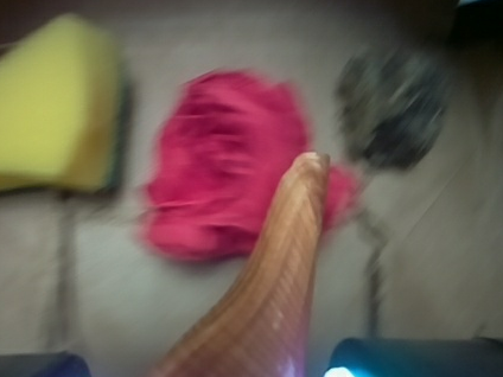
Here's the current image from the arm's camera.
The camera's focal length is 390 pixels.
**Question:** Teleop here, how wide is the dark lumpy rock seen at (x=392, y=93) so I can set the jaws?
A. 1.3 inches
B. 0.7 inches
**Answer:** A

